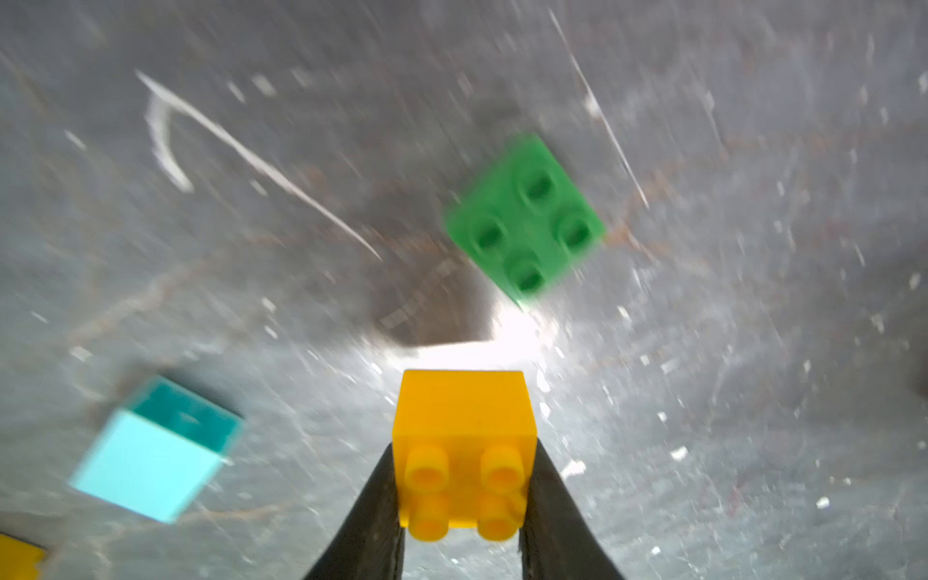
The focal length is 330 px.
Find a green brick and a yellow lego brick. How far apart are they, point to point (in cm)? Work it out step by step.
Green brick: at (524, 219), depth: about 8.3 cm
Yellow lego brick: at (465, 426), depth: about 6.9 cm
Difference in the image plane: about 4.6 cm
Depth difference = 8.3 - 6.9 = 1.4 cm
Total distance = sqrt(difference in the image plane^2 + depth difference^2) = sqrt(4.6^2 + 1.4^2) = 4.8 cm
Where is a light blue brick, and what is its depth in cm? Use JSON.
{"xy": [151, 452], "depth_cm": 10.4}
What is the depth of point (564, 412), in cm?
13.6
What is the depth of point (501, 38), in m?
0.09
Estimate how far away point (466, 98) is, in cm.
8.9
